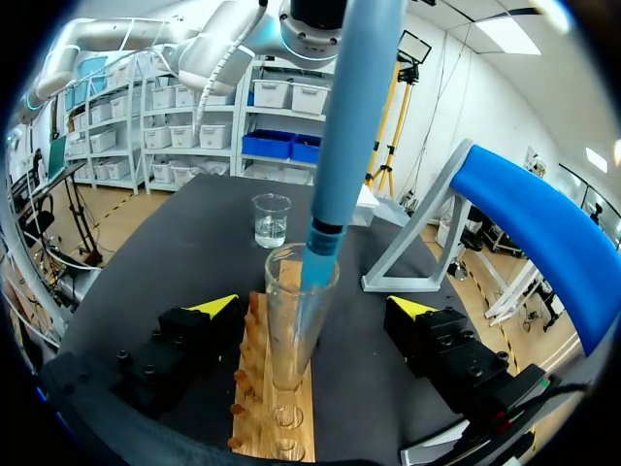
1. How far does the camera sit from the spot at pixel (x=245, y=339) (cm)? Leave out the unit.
20.3
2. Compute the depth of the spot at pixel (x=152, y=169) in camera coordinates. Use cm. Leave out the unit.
186.0
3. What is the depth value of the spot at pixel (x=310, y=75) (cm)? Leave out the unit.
158.3
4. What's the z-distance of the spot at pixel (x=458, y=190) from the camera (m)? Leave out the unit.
0.203
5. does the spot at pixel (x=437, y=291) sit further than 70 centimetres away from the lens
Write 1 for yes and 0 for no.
0
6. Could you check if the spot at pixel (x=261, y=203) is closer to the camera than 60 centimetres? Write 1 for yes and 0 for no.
1
